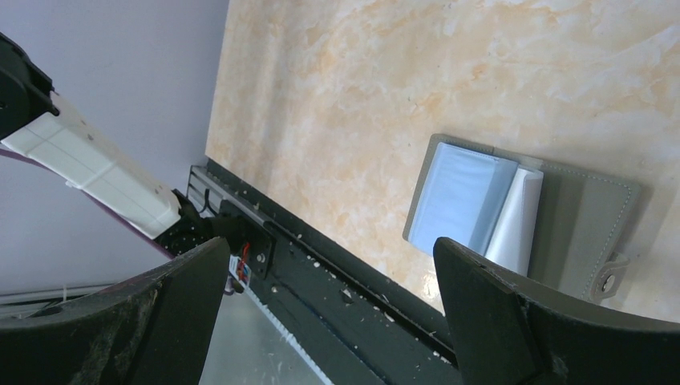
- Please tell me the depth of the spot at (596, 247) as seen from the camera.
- 22.4 cm.
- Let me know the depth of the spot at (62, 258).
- 69.7 cm.
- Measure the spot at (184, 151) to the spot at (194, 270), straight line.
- 74.9 cm.
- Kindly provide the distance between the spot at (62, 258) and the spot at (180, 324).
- 79.7 cm.
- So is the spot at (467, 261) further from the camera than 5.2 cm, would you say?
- Yes.
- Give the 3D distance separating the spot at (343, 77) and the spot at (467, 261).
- 34.9 cm.
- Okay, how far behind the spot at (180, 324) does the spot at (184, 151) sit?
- 68.3 cm.
